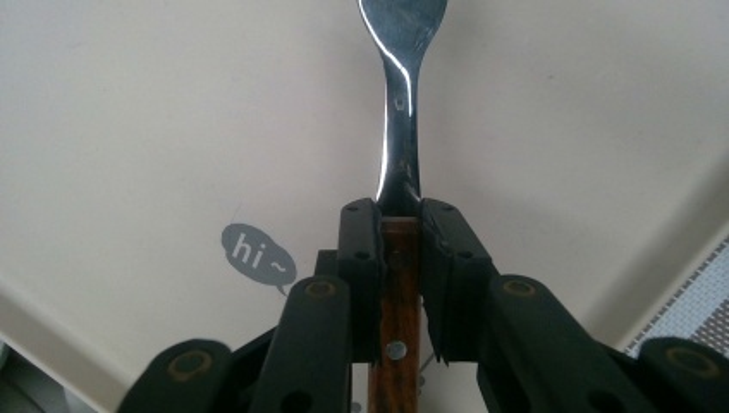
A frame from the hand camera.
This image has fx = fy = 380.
I'd like the distance from the camera to the spot at pixel (x=566, y=102). Answer in cm. -> 12.1 centimetres.
Tell me how far into the scene the spot at pixel (x=379, y=222) sits, measured from the camera. Answer in cm. -> 9.2 centimetres.
Out of the spot at pixel (x=59, y=172) and the spot at pixel (x=508, y=191), which is closer in? -> The spot at pixel (x=508, y=191).
How much more distant from the viewpoint is the spot at pixel (x=607, y=80) than the spot at pixel (x=415, y=302) (cm)? -> 2.6 centimetres.
depth of the spot at pixel (x=690, y=207)
Answer in cm. -> 11.6 centimetres.
How far are the spot at pixel (x=508, y=191) and the spot at pixel (x=415, y=302) from each other (cm)? -> 5.7 centimetres.
Based on this photo, what's the distance between the spot at pixel (x=59, y=172) and the spot at pixel (x=690, y=207) (cm)? -> 22.8 centimetres.
